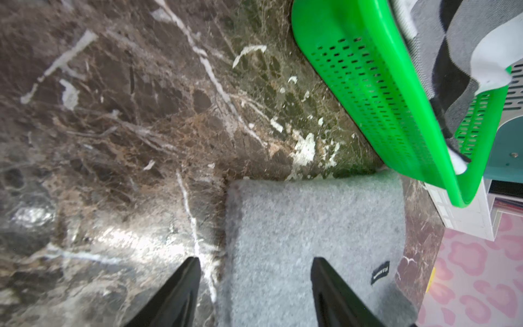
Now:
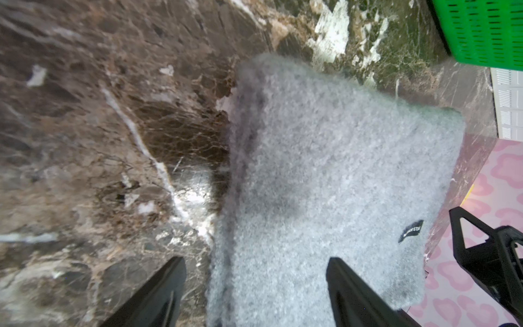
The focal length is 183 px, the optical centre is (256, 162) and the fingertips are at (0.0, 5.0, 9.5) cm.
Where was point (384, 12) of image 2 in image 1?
[336, 140]
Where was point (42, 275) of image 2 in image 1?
[97, 291]
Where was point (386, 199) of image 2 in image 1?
[345, 253]
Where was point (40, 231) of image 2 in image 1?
[112, 255]
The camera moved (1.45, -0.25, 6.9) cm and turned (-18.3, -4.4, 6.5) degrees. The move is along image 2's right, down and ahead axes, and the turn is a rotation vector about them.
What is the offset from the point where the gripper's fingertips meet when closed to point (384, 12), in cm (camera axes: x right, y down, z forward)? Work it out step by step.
In image 1: (336, 140)
Lens distortion: small, but non-square pixels can throw off triangulation
Depth by eye: about 15.0 cm
Right of the camera: about 10.5 cm
Down from the camera: about -11.5 cm
From the fingertips = (right, down, depth) - fingertips = (10.5, -11.5, 15.0) - (0.0, 5.0, 9.5) = (10.5, -16.5, 5.5) cm
If I closed now, would that point be between the fingertips? no
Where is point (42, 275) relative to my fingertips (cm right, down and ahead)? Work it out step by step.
In image 1: (97, 291)
Lens distortion: small
With the camera's turn undone = (97, 291) rotated by (18.3, 4.4, -6.5) degrees = (151, 226)
Disparity in x = 151 - 42 = 109 px
Pixels from centre = 151 - 256 = -105 px
Depth = (focal length * move right - pixels from centre * move ahead) / disparity = (183 * 1.45 - (-105) * 6.9) / 109 = (265.35 - (-724.5)) / 109 = 989.85 / 109 = 9.1 cm
Right of the camera: about -10.7 cm
Down from the camera: about 5.3 cm
From the fingertips = (right, down, depth) - fingertips = (-10.7, 5.3, 9.1) - (0.0, 5.0, 9.5) = (-10.7, 0.3, -0.4) cm
If I closed now, would that point be between the fingertips? no
